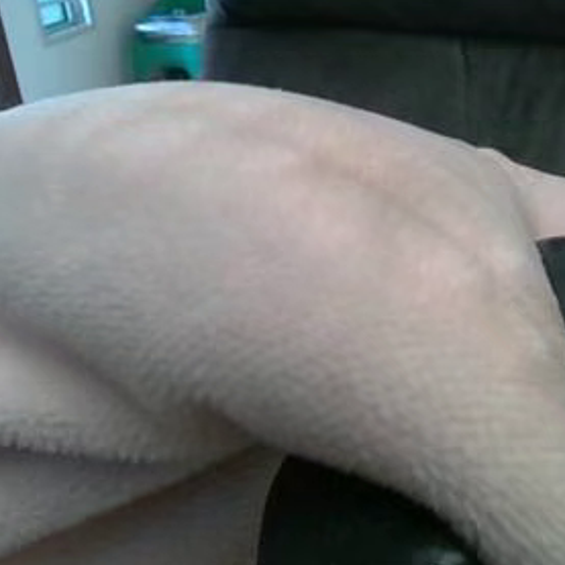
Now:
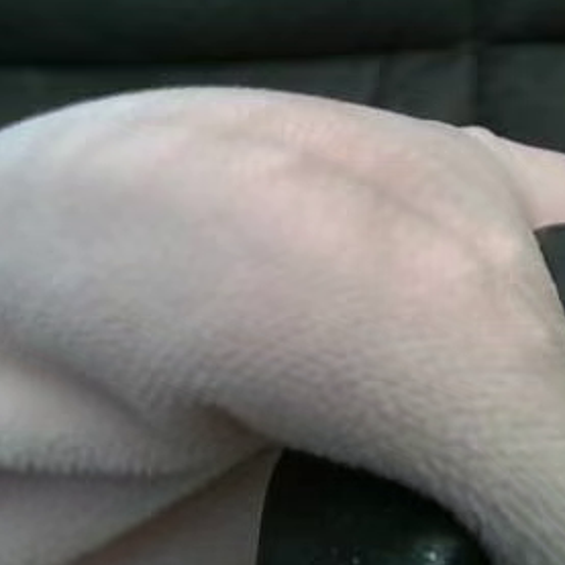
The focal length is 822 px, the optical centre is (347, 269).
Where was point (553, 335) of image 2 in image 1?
moved
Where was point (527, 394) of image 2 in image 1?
moved
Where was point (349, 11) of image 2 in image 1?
out of view
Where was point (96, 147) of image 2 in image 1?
moved
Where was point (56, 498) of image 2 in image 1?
moved
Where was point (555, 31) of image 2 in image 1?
out of view
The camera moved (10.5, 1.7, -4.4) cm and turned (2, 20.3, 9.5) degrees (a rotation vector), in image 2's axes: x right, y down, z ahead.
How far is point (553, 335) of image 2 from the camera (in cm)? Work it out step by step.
Same point in image 1: it moved, so can't triangulate
Depth by eye ≈ 6.1 cm
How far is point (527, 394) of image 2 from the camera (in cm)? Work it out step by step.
Same point in image 1: it moved, so can't triangulate
Depth by eye ≈ 5.6 cm
